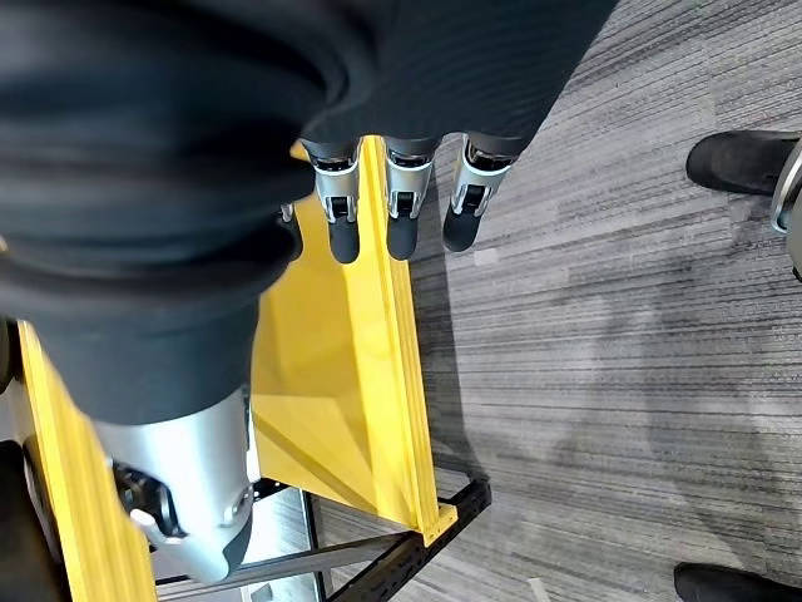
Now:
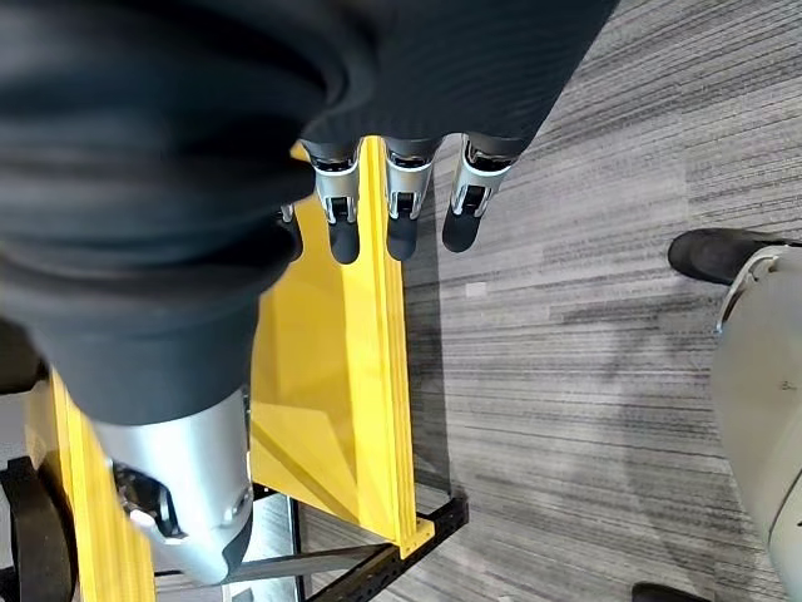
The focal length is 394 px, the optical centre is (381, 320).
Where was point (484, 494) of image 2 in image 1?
[507, 474]
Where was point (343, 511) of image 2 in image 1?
[360, 500]
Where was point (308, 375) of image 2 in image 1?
[312, 361]
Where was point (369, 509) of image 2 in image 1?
[387, 497]
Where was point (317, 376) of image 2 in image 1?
[322, 362]
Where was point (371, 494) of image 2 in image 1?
[389, 482]
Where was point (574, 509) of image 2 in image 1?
[606, 483]
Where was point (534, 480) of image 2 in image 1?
[561, 455]
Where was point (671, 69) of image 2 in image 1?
out of view
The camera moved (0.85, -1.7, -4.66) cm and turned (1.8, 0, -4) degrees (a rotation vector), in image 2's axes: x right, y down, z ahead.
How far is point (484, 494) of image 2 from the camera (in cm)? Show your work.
Same point in image 1: (507, 474)
Lens distortion: small
Corrected for the turn = (507, 474) rotated by (-1.8, 0, 4) degrees = (497, 497)
Parallax in x = 497 - 484 = 13 px
Pixels from centre = 497 - 381 = 116 px
Depth = (focal length * move right - pixels from centre * move ahead) / parallax = (394 * 0.85 - 116 * (-4.66)) / 13 = (334.9 - (-540.56)) / 13 = 875.46 / 13 = 67.3 cm
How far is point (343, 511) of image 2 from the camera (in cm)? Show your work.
Same point in image 1: (360, 500)
Lens distortion: small
Corrected for the turn = (360, 500) rotated by (-1.8, 0, 4) degrees = (347, 513)
Parallax in x = 347 - 343 = 4 px, too small to triangulate
Depth: about 64.2 cm
